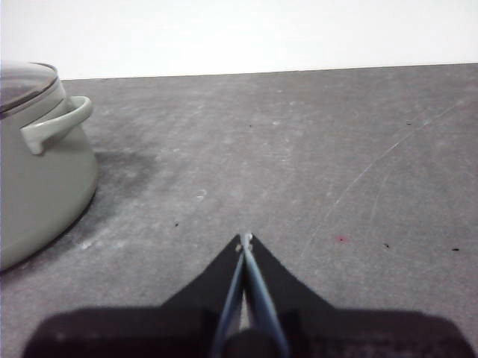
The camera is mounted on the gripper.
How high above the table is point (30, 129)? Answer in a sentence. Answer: Its height is 12.0 centimetres.
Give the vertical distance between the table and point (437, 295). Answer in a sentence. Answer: It's 0.0 centimetres up.
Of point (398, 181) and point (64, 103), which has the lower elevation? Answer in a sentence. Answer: It's point (398, 181).
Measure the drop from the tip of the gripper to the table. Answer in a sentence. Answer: I'd estimate 12.2 centimetres.
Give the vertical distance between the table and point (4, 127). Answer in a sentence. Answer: It's 12.7 centimetres up.
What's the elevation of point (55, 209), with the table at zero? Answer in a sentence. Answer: Its height is 4.4 centimetres.
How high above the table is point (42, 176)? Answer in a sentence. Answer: It's 7.9 centimetres up.
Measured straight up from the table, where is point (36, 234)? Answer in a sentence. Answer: Its height is 3.4 centimetres.
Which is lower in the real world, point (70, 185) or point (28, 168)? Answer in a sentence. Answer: It's point (70, 185).
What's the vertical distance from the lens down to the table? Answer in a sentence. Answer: It's 21.6 centimetres up.
